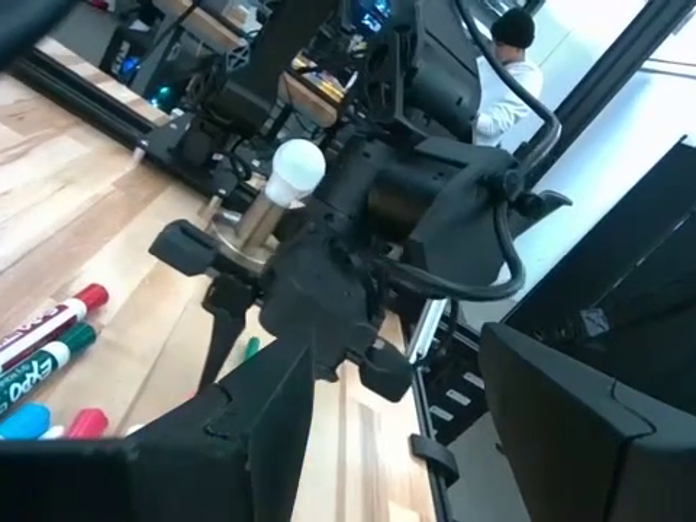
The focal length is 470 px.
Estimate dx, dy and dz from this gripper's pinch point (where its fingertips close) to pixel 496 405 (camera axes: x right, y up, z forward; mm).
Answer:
(18, -10, -12)

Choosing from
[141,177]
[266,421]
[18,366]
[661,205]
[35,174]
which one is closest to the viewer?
[266,421]

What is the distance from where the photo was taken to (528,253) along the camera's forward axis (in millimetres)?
3369

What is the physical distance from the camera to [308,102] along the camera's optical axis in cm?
180.9

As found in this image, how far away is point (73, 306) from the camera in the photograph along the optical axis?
12.92 inches

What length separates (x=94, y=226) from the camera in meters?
0.435

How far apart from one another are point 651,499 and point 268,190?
0.503m

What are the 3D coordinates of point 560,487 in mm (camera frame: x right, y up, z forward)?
(34, -36, 73)

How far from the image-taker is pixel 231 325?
28.9 cm

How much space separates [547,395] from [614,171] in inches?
143.20

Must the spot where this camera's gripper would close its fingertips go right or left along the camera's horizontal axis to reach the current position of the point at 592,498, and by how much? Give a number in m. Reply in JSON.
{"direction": "right", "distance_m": 0.022}

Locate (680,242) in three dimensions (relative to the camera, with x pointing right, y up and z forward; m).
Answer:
(1.606, 0.087, 2.208)

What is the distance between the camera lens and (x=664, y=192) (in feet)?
8.083

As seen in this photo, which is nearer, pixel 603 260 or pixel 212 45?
pixel 212 45

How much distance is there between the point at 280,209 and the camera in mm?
538

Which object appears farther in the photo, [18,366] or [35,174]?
[35,174]

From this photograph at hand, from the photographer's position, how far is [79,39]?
293.7 cm

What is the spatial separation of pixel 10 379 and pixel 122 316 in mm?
112

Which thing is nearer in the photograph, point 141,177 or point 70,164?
point 70,164

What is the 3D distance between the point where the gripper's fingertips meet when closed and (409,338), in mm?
556

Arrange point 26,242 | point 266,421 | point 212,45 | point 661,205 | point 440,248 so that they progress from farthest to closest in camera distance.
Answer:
point 661,205 > point 212,45 > point 26,242 > point 440,248 > point 266,421

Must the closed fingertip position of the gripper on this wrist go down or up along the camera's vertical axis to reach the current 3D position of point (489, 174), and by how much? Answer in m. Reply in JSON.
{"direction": "up", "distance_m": 0.063}

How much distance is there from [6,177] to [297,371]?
450 millimetres

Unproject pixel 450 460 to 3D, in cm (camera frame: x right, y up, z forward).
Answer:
(10.4, -20.2, 46.9)

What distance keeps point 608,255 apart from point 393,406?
251.2 centimetres

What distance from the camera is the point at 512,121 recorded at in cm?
199.3

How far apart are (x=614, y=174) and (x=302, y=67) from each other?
2.368 metres
